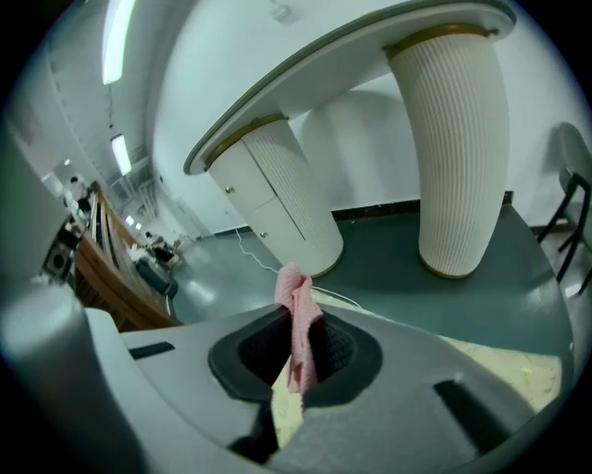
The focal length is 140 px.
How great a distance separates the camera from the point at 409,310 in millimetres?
395

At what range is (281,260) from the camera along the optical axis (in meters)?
0.71

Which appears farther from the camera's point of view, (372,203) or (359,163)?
(372,203)

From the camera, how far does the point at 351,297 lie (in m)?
0.56

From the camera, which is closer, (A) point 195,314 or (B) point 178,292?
(A) point 195,314

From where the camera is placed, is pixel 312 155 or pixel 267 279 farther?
pixel 267 279

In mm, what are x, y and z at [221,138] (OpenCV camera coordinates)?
(-226, -283, 338)

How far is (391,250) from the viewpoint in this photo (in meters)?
0.62

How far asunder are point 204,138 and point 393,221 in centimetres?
97.4

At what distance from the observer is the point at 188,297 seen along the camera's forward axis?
4.557 ft

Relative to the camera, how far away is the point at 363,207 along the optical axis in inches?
34.33

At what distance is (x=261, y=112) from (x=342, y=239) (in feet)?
2.54

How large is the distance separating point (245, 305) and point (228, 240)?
143.7 cm

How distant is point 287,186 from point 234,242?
5.456 ft

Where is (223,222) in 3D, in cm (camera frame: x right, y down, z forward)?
(-120.8, -17.6, 211.3)

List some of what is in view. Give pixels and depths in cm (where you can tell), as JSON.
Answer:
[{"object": "cushion", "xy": [518, 366]}, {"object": "cloth", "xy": [294, 287], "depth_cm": 11.1}]

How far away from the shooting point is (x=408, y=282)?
469 millimetres

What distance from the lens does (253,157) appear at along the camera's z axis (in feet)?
1.36
